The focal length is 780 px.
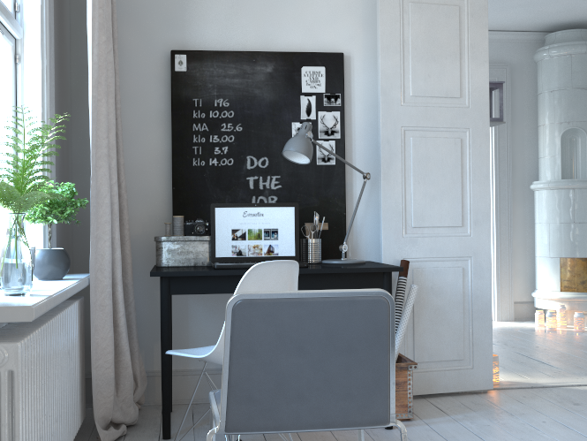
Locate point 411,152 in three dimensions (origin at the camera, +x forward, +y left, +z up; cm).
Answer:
(429, -65, 37)

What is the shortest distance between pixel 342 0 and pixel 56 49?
1614 mm

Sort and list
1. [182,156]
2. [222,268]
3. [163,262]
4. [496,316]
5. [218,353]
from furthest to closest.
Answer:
[496,316] → [182,156] → [163,262] → [222,268] → [218,353]

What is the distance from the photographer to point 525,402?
13.7ft

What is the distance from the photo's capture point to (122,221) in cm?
389

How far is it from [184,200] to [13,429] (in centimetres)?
214

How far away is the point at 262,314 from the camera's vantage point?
191cm

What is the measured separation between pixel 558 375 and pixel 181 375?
2.37 meters

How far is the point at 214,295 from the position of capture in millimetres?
4283

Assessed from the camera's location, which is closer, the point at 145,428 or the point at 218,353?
the point at 218,353

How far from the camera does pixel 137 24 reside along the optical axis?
13.9ft

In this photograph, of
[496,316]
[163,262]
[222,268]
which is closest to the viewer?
[222,268]

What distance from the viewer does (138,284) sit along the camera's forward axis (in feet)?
13.9

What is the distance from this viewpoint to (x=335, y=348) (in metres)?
1.96

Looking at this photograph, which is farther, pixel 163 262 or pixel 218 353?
pixel 163 262

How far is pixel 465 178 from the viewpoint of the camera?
4.40m

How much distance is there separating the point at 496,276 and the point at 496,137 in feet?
4.42

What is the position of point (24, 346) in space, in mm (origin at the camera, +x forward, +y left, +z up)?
(2157, 746, -350)

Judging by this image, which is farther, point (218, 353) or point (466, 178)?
point (466, 178)

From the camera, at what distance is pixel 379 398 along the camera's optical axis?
2012 mm

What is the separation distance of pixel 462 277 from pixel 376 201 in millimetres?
640

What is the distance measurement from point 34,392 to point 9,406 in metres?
0.18

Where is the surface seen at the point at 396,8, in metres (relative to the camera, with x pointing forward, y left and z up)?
(4.27, -0.56, 1.15)
